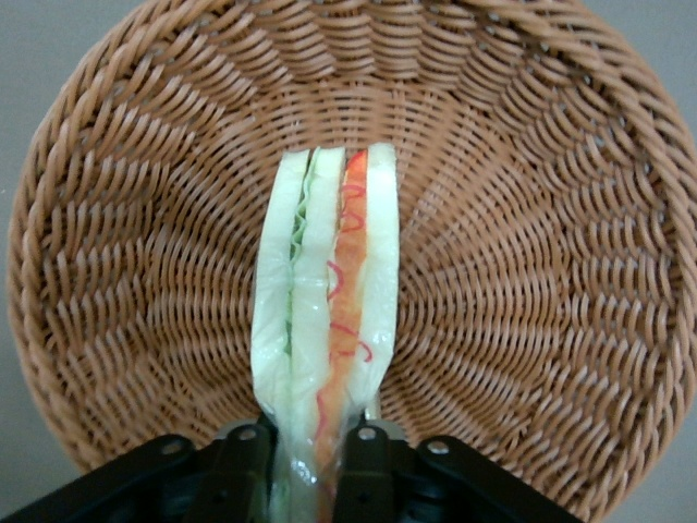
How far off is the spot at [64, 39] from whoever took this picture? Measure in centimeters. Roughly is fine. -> 20 centimeters.
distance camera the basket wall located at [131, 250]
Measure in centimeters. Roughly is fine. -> 21 centimeters.
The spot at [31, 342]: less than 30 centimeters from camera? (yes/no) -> Yes.
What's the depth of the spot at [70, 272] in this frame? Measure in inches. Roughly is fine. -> 7 inches.
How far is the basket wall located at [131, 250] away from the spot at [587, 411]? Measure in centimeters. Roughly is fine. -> 24 centimeters.
